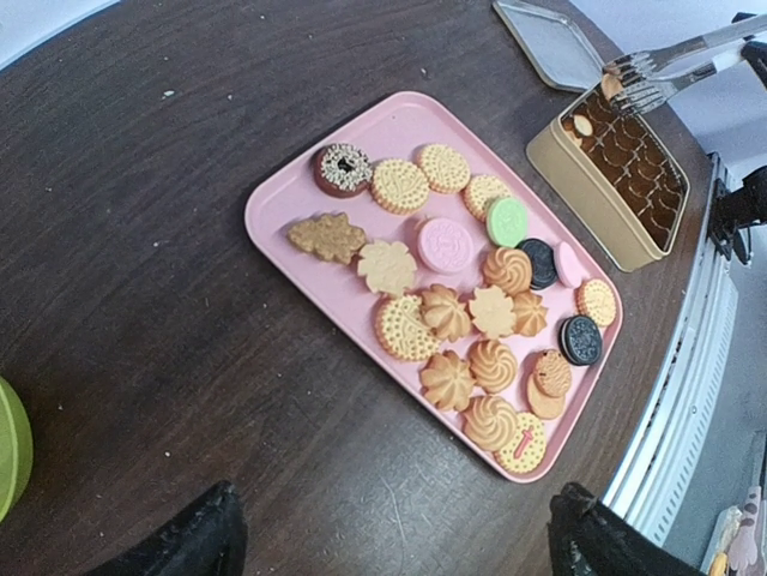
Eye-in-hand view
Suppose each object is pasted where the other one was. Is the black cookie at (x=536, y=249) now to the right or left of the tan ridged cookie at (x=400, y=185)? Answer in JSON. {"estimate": "left"}
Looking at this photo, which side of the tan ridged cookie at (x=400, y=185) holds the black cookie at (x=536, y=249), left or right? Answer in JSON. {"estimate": "right"}
